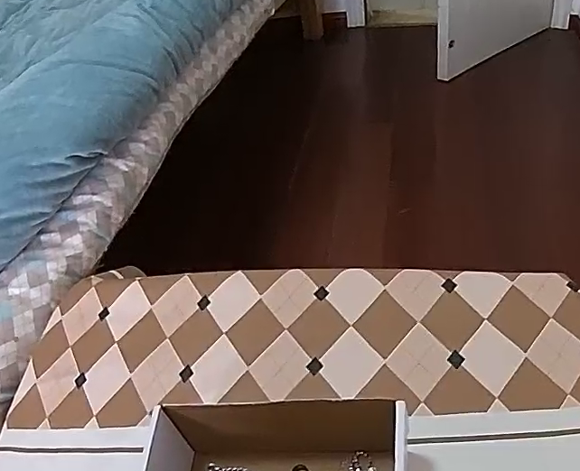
From the lens, the surface at (332,68) is about 2.013 m away.
The distance from the camera to the surface at (464,390) comes out to 0.417 m.
The distance between the lens and the surface at (560,81) is 1.744 m.
The distance from the camera to the surface at (536,198) is 1.279 m.
